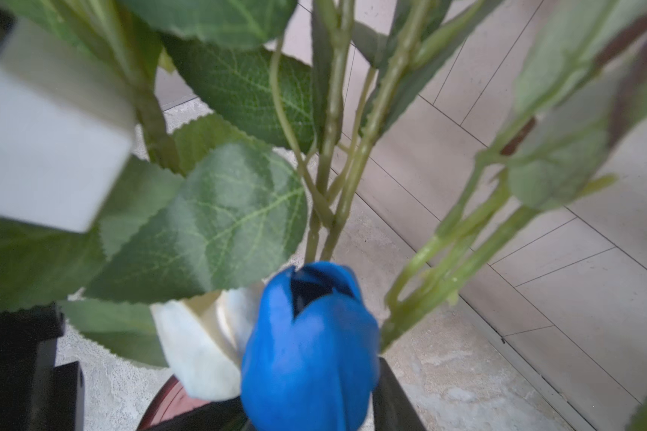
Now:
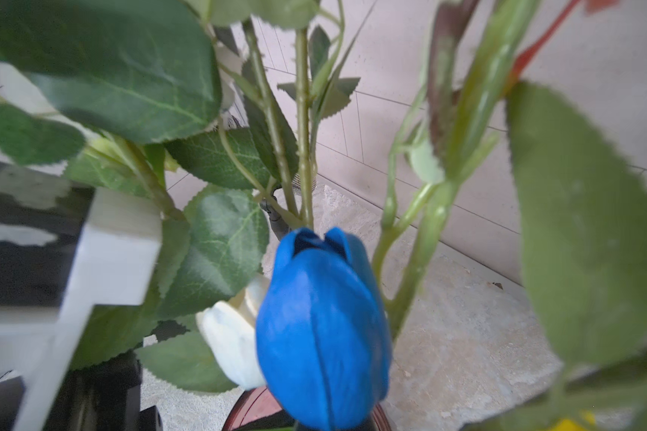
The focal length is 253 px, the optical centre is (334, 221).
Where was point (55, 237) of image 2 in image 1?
out of view
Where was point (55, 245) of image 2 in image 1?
out of view
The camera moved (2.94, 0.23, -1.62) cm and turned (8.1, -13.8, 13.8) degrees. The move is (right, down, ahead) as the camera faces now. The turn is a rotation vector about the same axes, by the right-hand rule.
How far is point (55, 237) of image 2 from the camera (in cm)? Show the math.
In image 1: out of view, so can't triangulate
Depth ≈ 7.6 cm
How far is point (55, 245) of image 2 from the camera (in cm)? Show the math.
In image 1: out of view, so can't triangulate
Depth ≈ 7.7 cm
